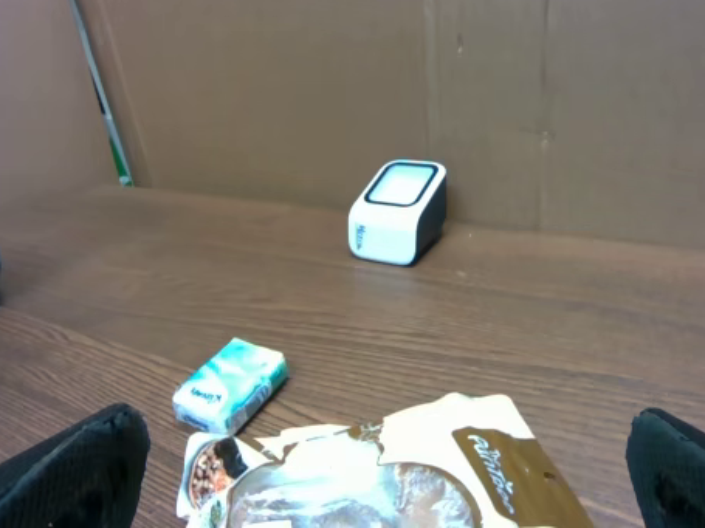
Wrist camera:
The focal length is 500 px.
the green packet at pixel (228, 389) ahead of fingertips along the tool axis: 21.1 cm.
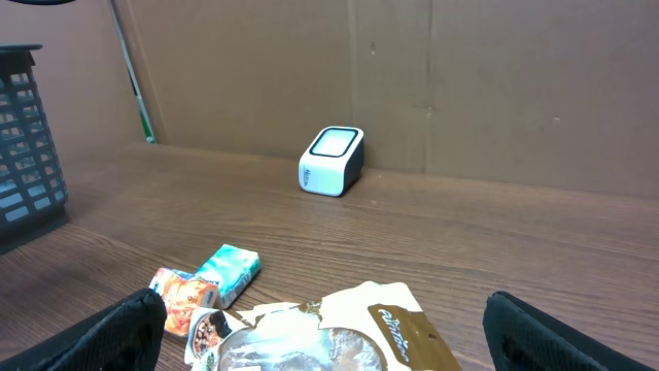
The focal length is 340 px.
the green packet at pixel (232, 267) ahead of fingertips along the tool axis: 23.2 cm.
